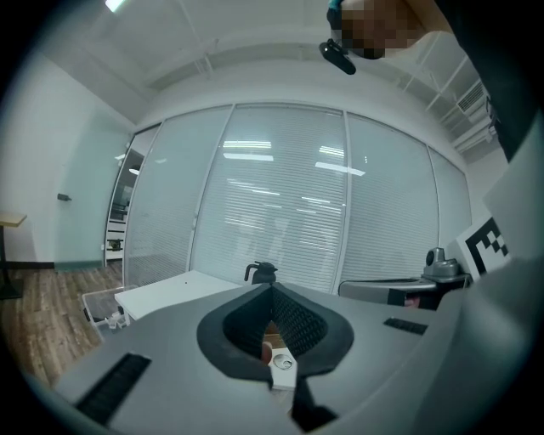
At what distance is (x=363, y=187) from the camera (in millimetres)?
833

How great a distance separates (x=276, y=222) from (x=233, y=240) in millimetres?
342

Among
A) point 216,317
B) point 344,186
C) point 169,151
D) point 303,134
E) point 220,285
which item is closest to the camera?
point 216,317

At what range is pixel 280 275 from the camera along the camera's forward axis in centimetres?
84.0

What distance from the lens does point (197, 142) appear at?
1063 mm

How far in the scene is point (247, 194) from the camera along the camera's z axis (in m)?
0.933

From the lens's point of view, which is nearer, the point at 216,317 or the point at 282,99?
the point at 216,317

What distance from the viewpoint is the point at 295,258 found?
0.843 meters

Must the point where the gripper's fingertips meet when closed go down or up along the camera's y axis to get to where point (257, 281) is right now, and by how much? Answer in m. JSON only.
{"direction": "down", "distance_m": 0.311}

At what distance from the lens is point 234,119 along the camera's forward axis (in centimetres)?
105.2

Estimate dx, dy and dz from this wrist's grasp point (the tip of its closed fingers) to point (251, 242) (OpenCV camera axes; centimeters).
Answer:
(-15.7, 12.0, 77.9)

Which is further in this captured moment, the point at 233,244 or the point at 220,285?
the point at 233,244

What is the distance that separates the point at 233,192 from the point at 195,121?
3.495 feet

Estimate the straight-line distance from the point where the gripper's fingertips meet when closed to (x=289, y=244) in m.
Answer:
0.767

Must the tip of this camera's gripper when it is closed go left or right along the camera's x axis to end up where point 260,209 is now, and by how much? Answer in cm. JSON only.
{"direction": "left", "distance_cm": 9.1}

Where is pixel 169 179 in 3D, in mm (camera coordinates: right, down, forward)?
(-1018, -382, 1047)

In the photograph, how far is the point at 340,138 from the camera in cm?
90.3

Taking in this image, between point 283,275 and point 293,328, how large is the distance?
838mm

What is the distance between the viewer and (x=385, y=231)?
771 mm

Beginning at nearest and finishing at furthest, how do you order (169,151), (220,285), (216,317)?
(216,317) → (220,285) → (169,151)

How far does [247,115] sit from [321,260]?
1.421 meters

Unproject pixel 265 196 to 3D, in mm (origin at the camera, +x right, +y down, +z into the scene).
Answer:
(-48, -155, 915)

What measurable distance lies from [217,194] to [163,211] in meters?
0.612

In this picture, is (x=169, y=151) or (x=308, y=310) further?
(x=169, y=151)

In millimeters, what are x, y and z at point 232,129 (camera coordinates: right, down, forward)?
(-372, -830, 1033)

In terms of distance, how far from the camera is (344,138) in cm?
89.9

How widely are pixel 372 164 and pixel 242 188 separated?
106.7cm
